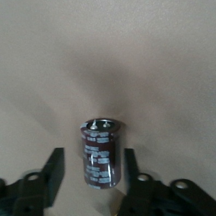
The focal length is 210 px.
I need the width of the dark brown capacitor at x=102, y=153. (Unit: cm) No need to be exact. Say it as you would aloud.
Three centimetres.

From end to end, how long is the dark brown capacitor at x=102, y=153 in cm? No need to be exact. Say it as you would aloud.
Five centimetres.

